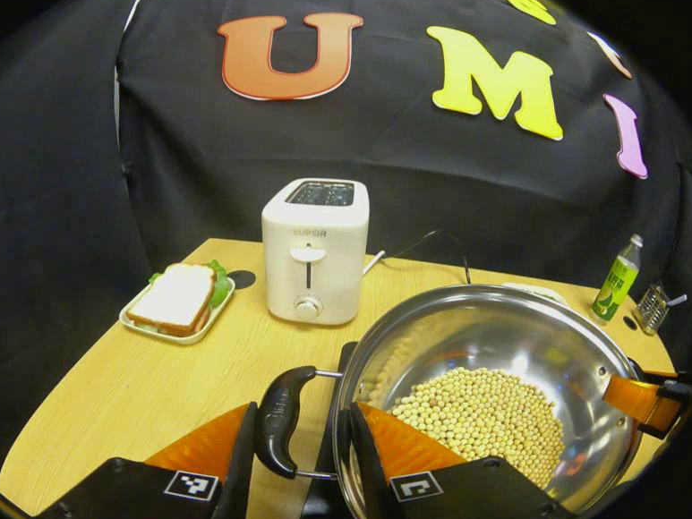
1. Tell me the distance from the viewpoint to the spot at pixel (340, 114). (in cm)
49.7cm.
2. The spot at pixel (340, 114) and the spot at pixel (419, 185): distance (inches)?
About 8.9in.
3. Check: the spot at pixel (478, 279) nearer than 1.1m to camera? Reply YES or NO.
YES
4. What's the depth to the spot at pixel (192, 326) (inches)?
Maybe 10.8in.
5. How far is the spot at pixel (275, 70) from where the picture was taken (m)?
The depth is 0.441m.
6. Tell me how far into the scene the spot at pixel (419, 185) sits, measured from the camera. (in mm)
Looks like 562mm.
